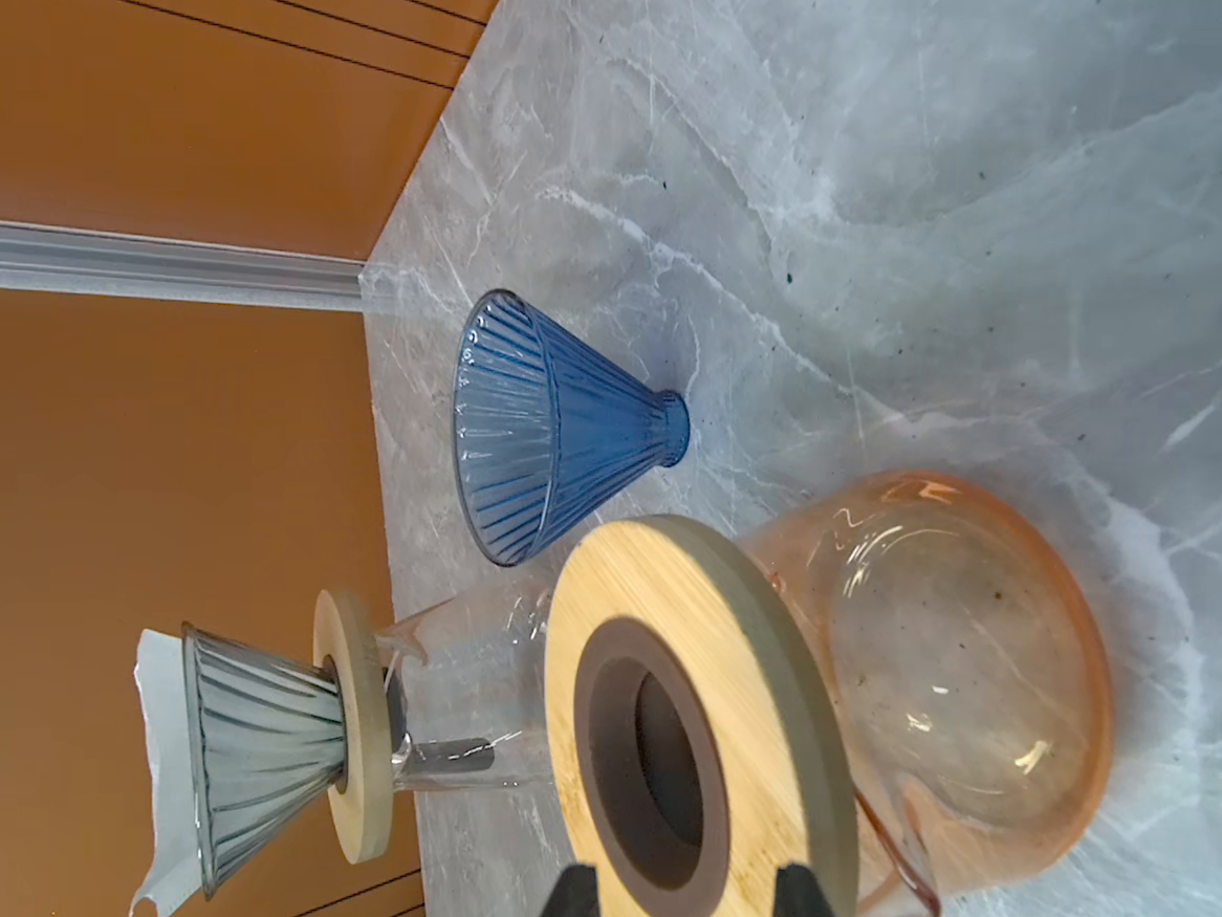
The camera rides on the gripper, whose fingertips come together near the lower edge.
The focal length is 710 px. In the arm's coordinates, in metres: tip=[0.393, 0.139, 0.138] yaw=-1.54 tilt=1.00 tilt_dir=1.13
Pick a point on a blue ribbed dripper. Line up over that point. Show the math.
Blue ribbed dripper: pixel (564, 428)
Going straight down, the gripper lands at: (837, 830)
Offset right in the image ≈ -0.140 m
Offset up in the image ≈ 0.061 m
Image right, in the arm's axes = (cos(yaw), sin(yaw)) = (cos(-1.54), sin(-1.54)) = (0.031, -1.000)
Image up, in the arm's axes = (-sin(yaw), cos(yaw)) = (1.000, 0.031)
Move = offset right × image right + offset up × image up = -0.140 × (0.031, -1.000) + 0.061 × (1.000, 0.031) = (0.057, 0.142) m
Goal = tip + move = (0.393, 0.139) + (0.057, 0.142) = (0.450, 0.281) m
Distance to move = √(0.057² + 0.142²) = 0.153 m
Lined up before moving (within 0.02 m)? 0.153 ≥ 0.02, so no
